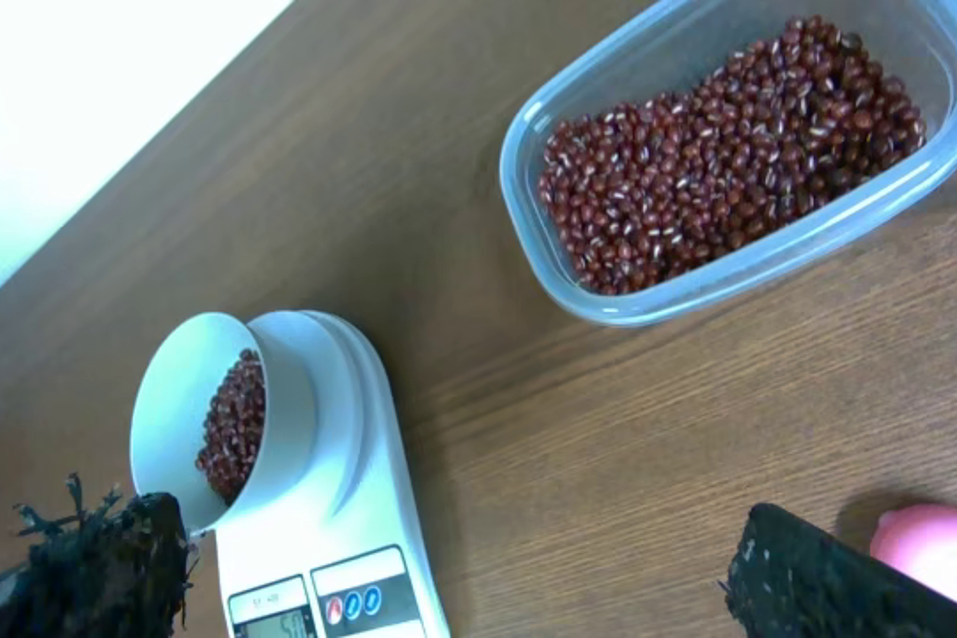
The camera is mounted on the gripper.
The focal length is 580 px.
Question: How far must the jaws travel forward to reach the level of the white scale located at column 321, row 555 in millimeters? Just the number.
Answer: 169

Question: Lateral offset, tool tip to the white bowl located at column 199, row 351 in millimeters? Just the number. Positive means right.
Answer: -166

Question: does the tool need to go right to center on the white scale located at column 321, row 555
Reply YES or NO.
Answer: NO.

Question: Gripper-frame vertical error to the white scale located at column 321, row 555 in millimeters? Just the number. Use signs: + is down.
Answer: 188

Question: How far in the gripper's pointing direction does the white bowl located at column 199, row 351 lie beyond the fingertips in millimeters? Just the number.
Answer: 238

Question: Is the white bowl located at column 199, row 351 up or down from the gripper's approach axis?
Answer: down

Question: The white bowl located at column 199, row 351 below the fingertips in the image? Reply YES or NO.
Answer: NO.

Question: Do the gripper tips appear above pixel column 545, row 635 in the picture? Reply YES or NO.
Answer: YES.

